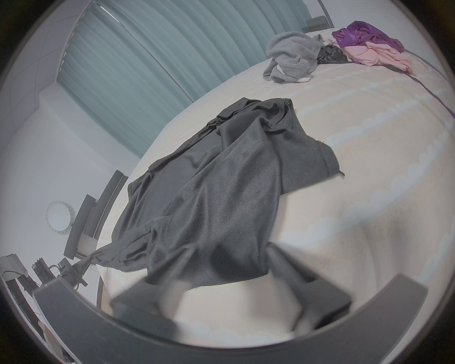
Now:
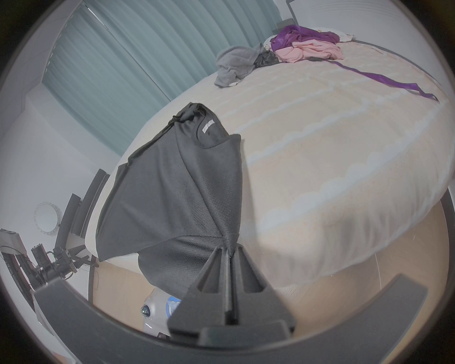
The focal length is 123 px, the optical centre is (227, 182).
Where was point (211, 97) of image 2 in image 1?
[272, 92]
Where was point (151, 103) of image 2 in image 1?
[172, 104]
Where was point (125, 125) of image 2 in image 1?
[145, 126]
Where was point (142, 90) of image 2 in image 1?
[163, 90]
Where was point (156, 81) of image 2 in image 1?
[177, 80]
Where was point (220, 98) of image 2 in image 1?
[297, 98]
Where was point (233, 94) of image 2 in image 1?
[323, 95]
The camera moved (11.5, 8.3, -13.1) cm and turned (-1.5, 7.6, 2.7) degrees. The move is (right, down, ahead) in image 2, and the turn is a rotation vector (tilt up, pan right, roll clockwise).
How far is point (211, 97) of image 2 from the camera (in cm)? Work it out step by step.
In image 1: (272, 92)
Lens distortion: too large to triangulate
Depth ≈ 37.4 cm
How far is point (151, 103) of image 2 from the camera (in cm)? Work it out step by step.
In image 1: (172, 104)
Lens distortion: too large to triangulate
Depth ≈ 134.3 cm
